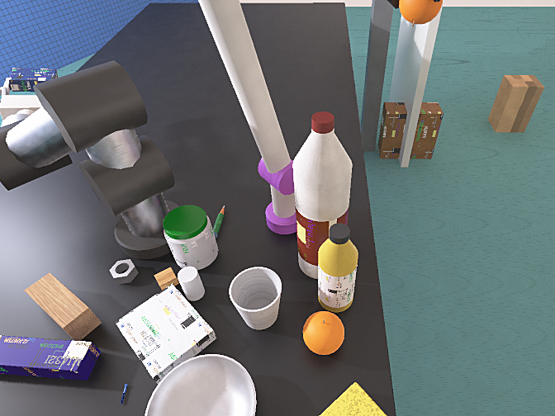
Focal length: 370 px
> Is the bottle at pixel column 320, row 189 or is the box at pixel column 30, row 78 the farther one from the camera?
The box
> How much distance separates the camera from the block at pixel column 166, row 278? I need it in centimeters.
Around 68.5 cm
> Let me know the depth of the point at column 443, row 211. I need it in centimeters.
Around 186.4 cm
